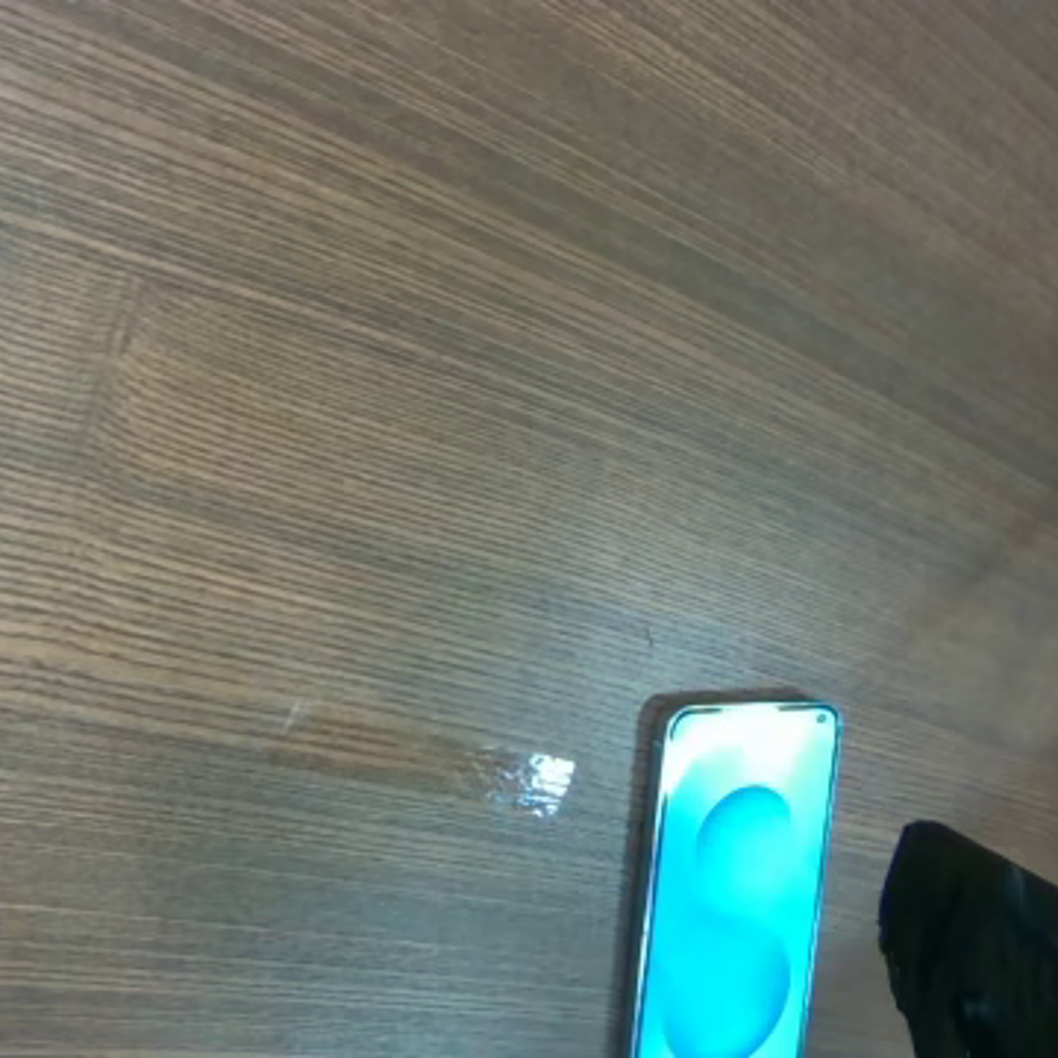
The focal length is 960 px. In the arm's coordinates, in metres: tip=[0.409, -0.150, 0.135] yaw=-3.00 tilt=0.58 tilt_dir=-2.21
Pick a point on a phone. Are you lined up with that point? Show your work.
Phone: at (742, 792)
Where the gripper would land: (177, 635)
Error right in the image ≈ 0.170 m
Error up in the image ≈ -0.059 m
Image right, in the arm's axes = (cos(yaw), sin(yaw)) = (cos(-3.00), sin(-3.00)) = (-0.990, -0.141)
Image up, in the arm's axes = (-sin(yaw), cos(yaw)) = (0.141, -0.990)
Move = error right × image right + error up × image up = 0.170 × (-0.990, -0.141) + (-0.059) × (0.141, -0.990) = (-0.177, 0.034) m
New position = tip + move = (0.409, -0.150) + (-0.177, 0.034) = (0.232, -0.116) m
Distance to move = √((-0.177)² + 0.034²) = 0.180 m
Lined up (within 0.02 m)? 0.180 ≥ 0.02, so no
